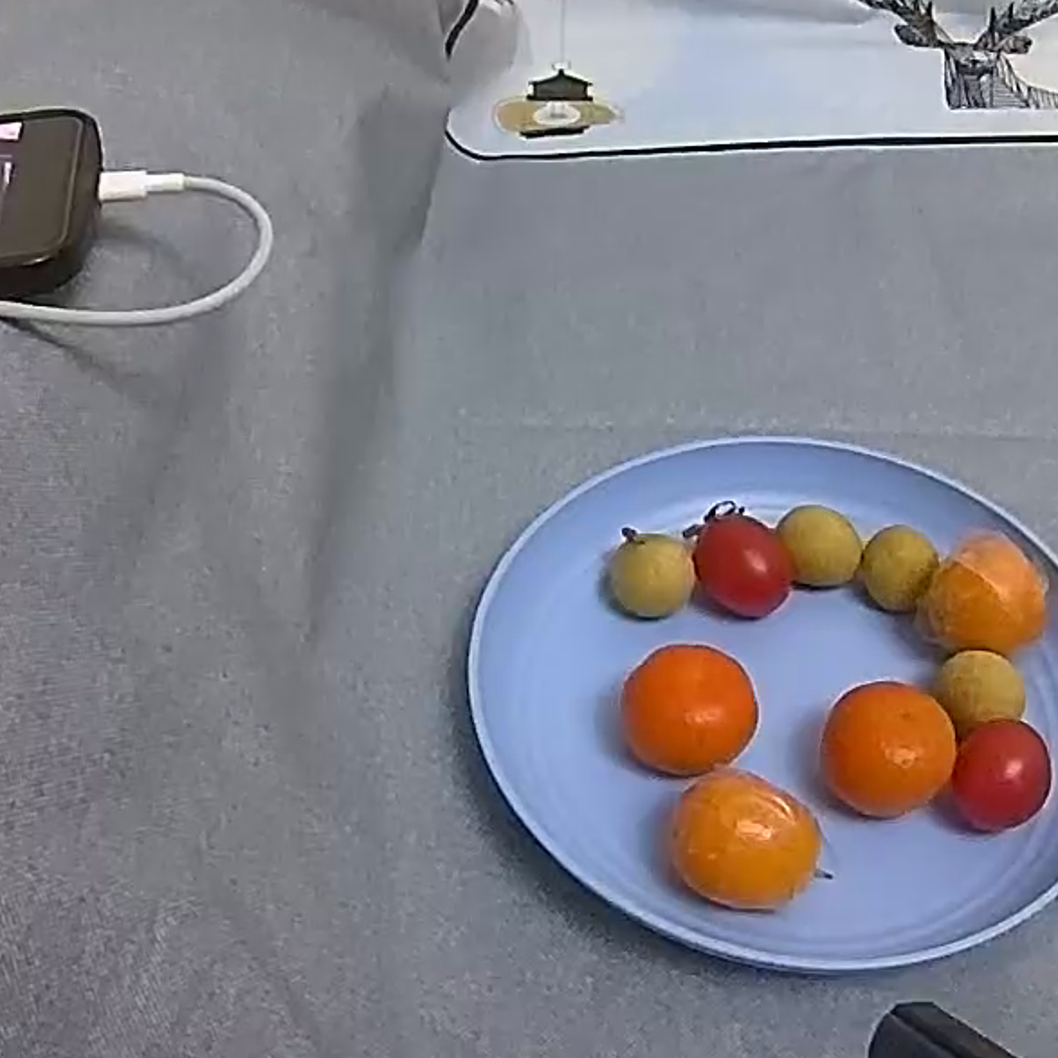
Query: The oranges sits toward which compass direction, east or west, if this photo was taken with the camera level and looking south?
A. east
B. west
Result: B.
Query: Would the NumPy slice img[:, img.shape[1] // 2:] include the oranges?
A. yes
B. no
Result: A.
